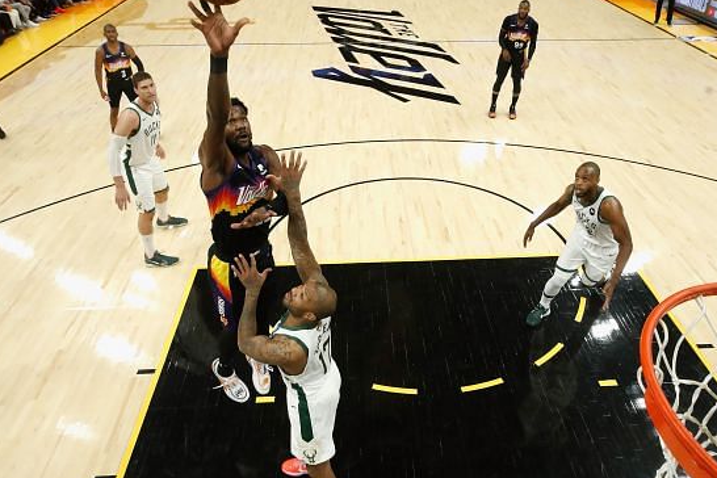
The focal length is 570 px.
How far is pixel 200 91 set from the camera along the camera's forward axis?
963 centimetres

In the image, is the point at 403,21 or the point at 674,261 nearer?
the point at 674,261

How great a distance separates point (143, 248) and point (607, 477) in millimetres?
4460

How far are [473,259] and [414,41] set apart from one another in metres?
7.99

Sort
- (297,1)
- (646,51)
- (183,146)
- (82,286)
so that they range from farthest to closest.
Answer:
1. (297,1)
2. (646,51)
3. (183,146)
4. (82,286)

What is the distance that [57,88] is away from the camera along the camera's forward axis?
979 cm

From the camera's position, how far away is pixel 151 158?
16.2 ft

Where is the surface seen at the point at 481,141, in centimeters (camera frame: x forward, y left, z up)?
(777, -170, 135)

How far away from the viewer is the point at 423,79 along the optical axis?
9975 mm

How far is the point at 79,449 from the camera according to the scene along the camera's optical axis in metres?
3.77

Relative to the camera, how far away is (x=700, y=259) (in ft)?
17.6

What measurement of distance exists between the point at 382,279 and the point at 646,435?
2450 mm

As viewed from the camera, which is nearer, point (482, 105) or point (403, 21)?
point (482, 105)

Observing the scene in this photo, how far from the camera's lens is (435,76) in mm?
10104

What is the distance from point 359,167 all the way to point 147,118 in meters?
2.99

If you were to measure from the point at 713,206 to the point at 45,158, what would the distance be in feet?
26.7

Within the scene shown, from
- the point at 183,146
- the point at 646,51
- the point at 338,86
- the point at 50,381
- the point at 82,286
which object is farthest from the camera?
the point at 646,51

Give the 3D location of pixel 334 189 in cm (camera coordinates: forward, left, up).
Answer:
(666, 27, 57)

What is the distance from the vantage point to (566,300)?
484 cm

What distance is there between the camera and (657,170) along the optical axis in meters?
7.01

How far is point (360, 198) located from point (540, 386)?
3.17 meters

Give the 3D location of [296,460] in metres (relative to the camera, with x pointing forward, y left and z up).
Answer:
(3.51, 0.38, -1.37)
